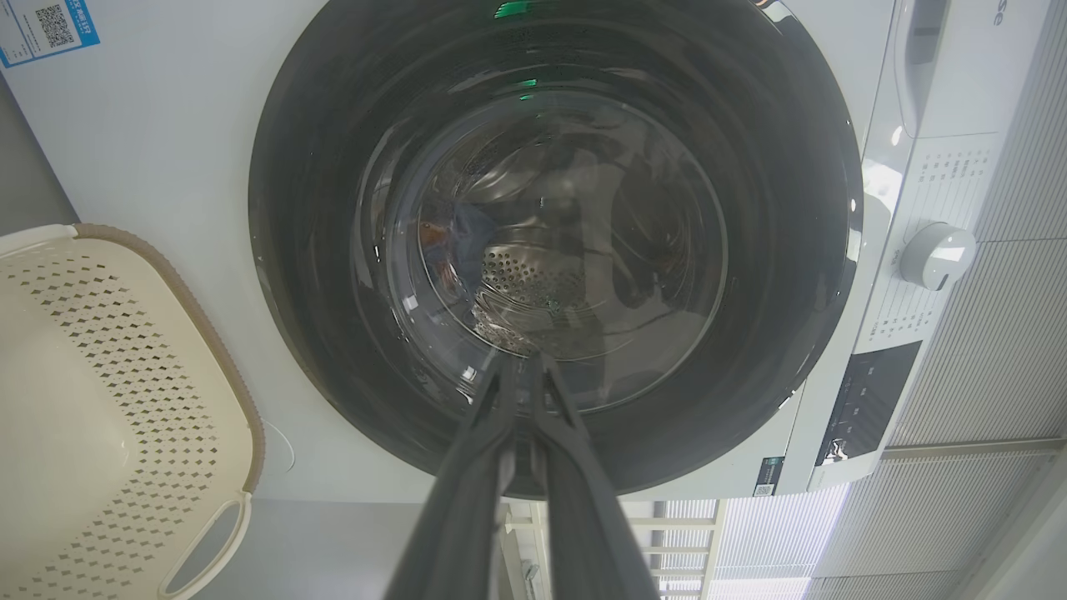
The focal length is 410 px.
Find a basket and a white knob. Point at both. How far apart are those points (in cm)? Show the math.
Basket: at (131, 427), depth ≈ 41.5 cm
White knob: at (939, 252), depth ≈ 33.0 cm
Offset in the image plane ≈ 78.6 cm
Depth offset = 41.5 − 33.0 = 8.5 cm
Distance = √(offset in the image plane² + depth offset²) = √(78.6² + 8.5²) = 79.1 cm
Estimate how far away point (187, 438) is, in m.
0.426
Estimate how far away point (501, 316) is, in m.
0.440
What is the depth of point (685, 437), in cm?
42.3
